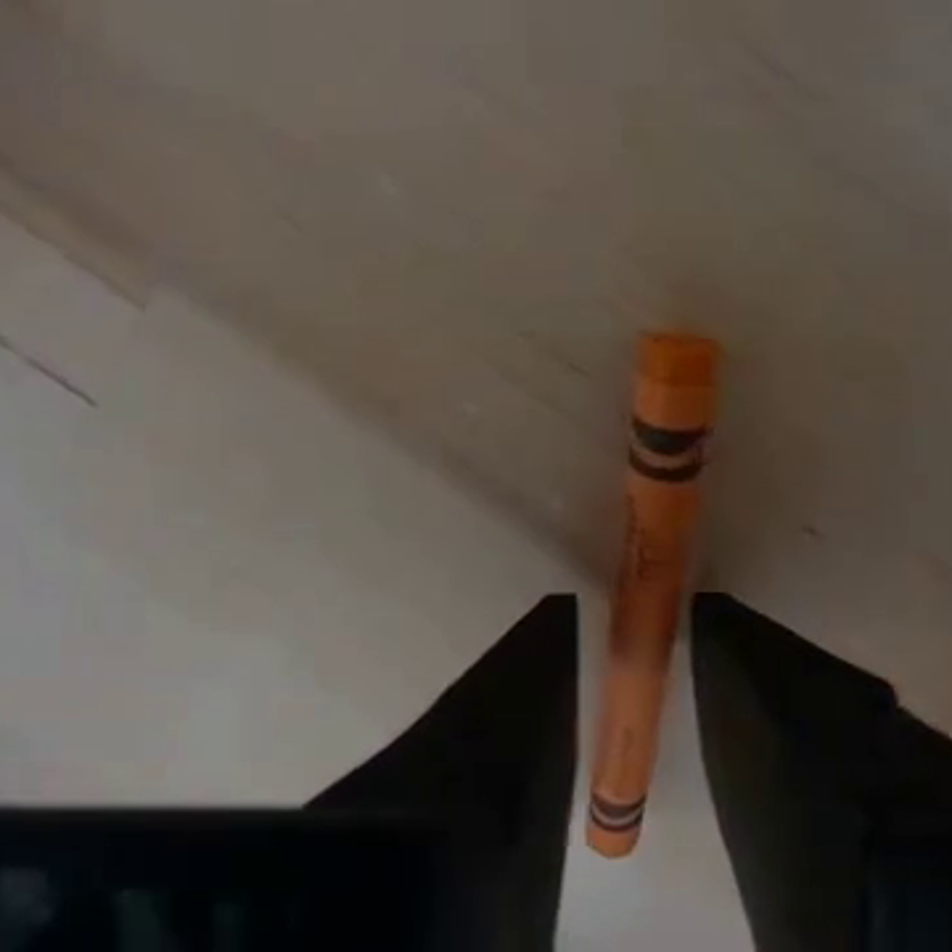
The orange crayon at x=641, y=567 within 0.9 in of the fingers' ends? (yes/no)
Yes
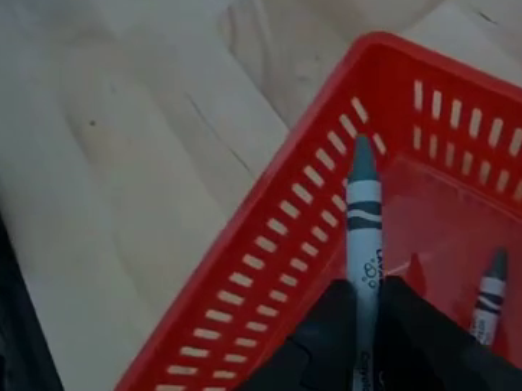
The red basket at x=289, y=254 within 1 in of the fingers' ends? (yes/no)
No
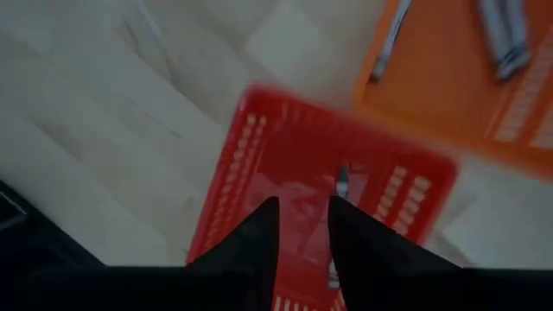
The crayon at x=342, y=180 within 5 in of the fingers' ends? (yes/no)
Yes
